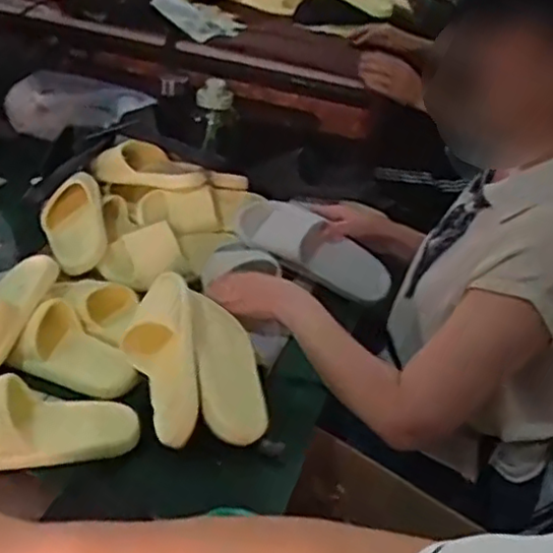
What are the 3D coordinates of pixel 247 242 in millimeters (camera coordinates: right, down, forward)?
(-53, -62, 1245)

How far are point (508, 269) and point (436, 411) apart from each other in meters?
0.206

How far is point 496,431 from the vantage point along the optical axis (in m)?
0.949

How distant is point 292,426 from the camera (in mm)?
1012

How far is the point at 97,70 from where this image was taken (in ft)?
5.319

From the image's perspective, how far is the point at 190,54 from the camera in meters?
1.545

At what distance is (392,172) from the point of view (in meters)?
1.646

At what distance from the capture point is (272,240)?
124.0 centimetres

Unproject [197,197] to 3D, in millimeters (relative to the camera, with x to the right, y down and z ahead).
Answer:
(-137, -137, 1192)

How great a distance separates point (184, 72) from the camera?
5.085 ft

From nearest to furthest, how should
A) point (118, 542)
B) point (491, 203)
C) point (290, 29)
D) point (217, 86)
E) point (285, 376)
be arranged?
point (118, 542), point (491, 203), point (285, 376), point (217, 86), point (290, 29)

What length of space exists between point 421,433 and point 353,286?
13.17 inches

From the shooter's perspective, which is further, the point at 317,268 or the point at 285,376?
the point at 317,268

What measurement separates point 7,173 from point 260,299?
37.02 inches

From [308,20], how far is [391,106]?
1.889 feet

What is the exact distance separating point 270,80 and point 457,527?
97.2 cm

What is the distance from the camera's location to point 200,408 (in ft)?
2.576

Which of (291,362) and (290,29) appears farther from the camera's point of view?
(290,29)

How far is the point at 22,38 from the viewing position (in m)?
1.614

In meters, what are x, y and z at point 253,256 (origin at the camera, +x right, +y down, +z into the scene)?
(-0.037, -0.032, 1.101)

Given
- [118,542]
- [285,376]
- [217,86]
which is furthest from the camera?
[217,86]

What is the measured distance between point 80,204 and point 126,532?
740 millimetres

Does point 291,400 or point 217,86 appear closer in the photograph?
point 291,400
